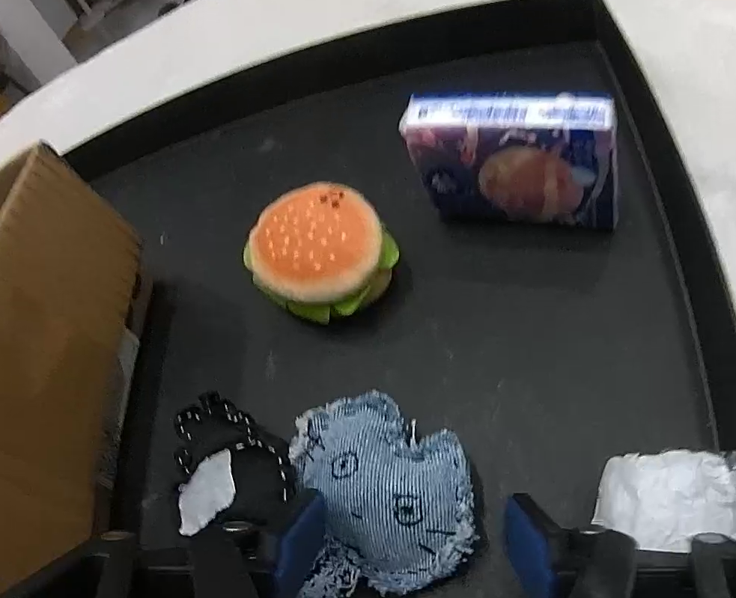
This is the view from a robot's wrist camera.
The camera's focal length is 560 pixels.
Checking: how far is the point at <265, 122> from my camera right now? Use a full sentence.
The z-distance from the camera to the point at <265, 122> is 30.9 cm.
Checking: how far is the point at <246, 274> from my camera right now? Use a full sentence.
The z-distance from the camera to the point at <246, 274> is 24.5 cm.
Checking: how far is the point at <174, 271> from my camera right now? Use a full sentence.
The z-distance from the camera to the point at <174, 271> is 26.8 cm.
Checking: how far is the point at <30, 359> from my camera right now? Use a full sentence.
The z-distance from the camera to the point at <30, 359> is 17.9 cm.
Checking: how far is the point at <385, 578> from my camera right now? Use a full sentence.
The z-distance from the camera to the point at <385, 578> is 14.5 cm.
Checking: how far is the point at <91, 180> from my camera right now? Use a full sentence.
The z-distance from the camera to the point at <91, 180> is 36.1 cm.
